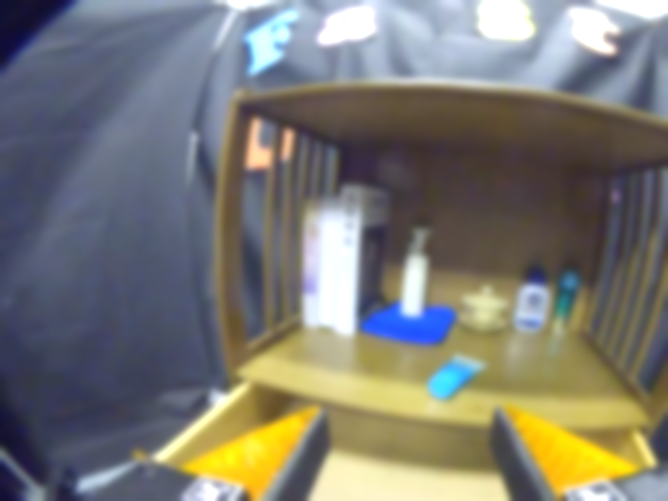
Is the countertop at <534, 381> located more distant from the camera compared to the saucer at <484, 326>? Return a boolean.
false
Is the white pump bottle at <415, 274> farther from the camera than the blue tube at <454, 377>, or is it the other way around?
the white pump bottle
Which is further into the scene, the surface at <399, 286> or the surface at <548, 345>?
the surface at <399, 286>
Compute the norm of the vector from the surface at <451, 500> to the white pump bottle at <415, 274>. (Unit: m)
about 0.406 m
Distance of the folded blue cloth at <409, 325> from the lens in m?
about 0.511 m
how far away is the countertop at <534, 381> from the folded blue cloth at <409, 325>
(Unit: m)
about 0.226 m
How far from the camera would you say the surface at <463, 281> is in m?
about 0.556 m
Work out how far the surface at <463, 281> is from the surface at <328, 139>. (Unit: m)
about 0.370 m
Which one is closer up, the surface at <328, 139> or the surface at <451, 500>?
the surface at <451, 500>
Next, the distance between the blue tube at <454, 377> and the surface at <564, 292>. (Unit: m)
about 0.315 m
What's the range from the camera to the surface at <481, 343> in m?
about 0.463 m
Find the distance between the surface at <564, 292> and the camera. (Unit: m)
about 0.466 m
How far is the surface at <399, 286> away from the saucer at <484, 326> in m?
about 0.181 m
